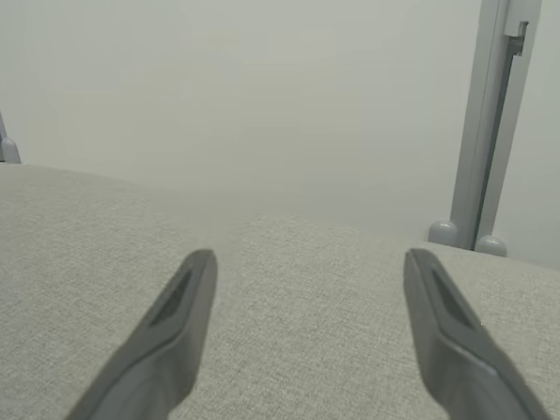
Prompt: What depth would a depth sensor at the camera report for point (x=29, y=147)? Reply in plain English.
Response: Approximately 105.9 cm.

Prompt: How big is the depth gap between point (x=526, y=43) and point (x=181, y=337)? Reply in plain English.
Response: That's about 43.1 cm.

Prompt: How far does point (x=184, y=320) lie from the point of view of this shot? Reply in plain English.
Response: I'd estimate 8.5 cm.

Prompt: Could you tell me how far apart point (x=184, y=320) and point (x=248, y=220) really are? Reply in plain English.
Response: Around 29.4 cm, point to point.

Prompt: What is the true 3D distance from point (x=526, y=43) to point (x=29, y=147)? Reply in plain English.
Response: My estimate is 100.2 cm.

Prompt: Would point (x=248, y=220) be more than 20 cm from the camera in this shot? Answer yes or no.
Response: Yes

